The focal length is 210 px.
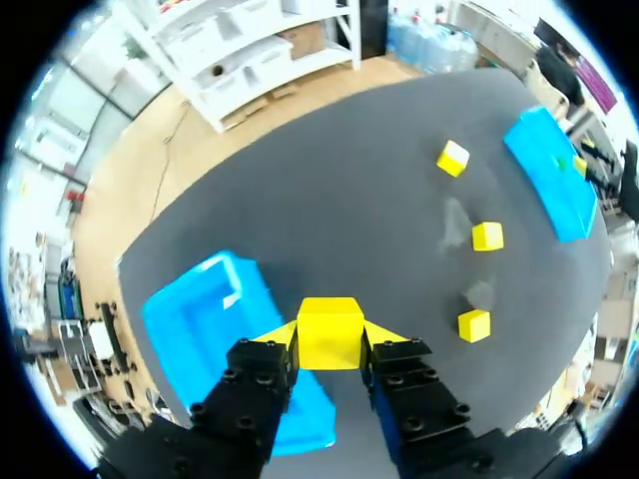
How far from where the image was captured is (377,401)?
68mm

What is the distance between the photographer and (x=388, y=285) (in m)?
0.232

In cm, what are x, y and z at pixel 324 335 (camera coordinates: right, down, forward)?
(-0.2, 5.0, 10.7)

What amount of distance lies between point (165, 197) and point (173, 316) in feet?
4.625

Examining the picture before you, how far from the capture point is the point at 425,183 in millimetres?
246

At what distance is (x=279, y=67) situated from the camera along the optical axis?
3.059ft

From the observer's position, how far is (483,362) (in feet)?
0.649

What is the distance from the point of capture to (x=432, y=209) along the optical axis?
0.788 feet

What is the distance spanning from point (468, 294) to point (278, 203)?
0.890ft

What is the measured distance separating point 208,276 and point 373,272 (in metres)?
0.185

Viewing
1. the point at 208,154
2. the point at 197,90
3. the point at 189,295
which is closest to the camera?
the point at 189,295

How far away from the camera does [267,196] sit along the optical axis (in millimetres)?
262

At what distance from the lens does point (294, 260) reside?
24.6 centimetres

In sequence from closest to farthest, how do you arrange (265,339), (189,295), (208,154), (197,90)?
(265,339)
(189,295)
(197,90)
(208,154)

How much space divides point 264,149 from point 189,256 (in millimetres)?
194

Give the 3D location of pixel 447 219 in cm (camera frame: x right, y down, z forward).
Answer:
(15.1, -3.2, 23.6)

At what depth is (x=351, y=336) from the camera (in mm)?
107

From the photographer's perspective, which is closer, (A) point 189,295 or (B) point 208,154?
(A) point 189,295

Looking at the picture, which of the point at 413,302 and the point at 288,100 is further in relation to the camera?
the point at 288,100

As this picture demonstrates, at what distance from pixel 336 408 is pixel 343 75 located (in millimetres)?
1754

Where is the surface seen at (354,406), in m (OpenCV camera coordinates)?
(0.033, 0.209, 0.209)

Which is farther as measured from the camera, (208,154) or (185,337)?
(208,154)

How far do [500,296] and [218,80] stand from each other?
4.689ft
